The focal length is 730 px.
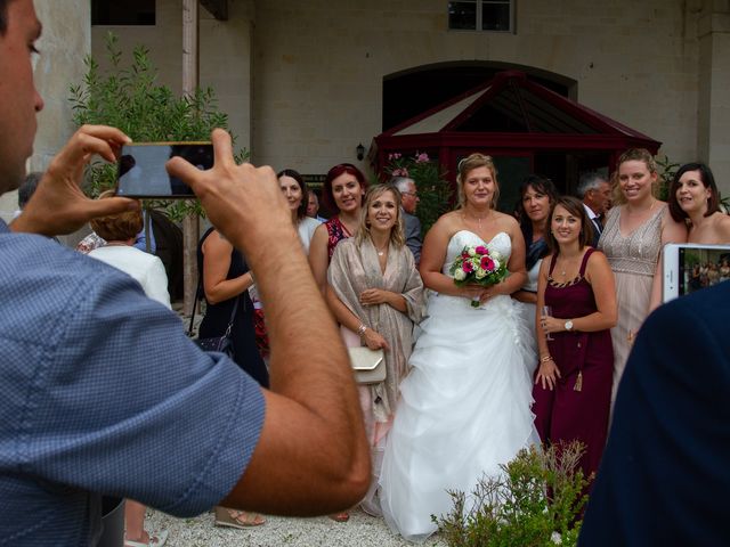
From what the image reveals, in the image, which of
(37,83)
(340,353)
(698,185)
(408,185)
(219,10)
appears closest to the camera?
(340,353)

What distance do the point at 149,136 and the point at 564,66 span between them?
993 cm

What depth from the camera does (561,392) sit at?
4879 mm

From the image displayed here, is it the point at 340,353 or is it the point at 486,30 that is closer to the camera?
the point at 340,353

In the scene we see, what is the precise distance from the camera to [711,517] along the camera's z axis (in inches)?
32.7

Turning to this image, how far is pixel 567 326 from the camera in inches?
193

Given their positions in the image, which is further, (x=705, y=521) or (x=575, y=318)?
(x=575, y=318)

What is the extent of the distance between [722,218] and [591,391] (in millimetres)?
1406

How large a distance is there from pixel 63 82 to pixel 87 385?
6.15m

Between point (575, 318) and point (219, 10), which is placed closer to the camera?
point (575, 318)

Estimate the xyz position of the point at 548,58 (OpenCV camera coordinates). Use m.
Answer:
(3.44, -4.04, 13.75)

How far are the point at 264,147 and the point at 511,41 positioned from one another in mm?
5047

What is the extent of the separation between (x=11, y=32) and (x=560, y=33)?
46.0 feet

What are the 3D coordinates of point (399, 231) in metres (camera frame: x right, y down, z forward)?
(0.25, -0.30, 5.21)

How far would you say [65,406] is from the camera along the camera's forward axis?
87 centimetres

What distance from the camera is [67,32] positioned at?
6344 millimetres

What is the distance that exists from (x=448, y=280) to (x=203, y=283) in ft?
5.82

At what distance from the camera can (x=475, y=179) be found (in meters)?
5.43

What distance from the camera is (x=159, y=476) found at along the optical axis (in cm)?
91

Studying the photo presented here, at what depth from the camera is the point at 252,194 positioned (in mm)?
1178

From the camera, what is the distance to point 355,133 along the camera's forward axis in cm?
1362

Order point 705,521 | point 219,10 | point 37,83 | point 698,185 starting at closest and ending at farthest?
point 705,521 < point 698,185 < point 37,83 < point 219,10

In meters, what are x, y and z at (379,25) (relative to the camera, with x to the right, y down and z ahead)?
(0.26, -4.59, 13.54)
